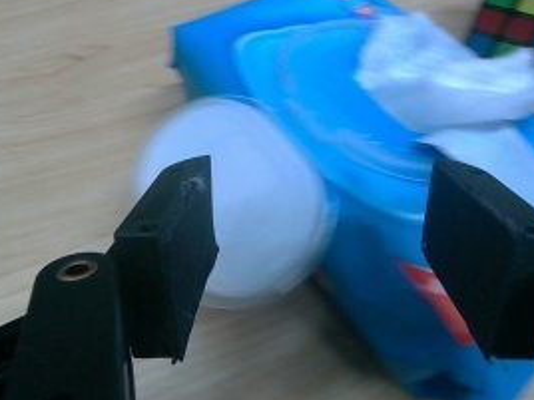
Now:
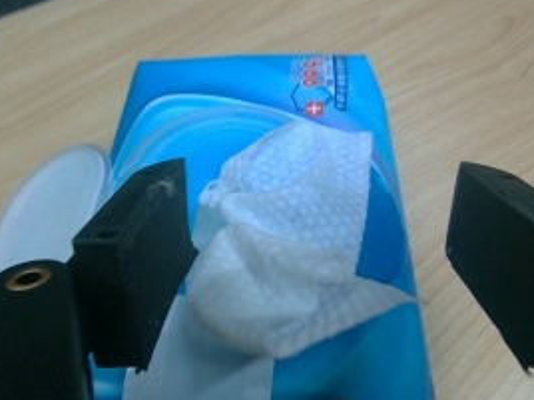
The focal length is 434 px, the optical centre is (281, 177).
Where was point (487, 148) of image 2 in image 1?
hidden
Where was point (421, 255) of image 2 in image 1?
hidden
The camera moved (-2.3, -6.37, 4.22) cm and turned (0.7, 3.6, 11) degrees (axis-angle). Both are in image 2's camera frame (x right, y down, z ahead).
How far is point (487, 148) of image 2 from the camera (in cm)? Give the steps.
Match in image 1: hidden, so can't triangulate
Depth ≈ 24.4 cm
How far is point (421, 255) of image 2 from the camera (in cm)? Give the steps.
Match in image 1: hidden, so can't triangulate
Depth ≈ 20.8 cm
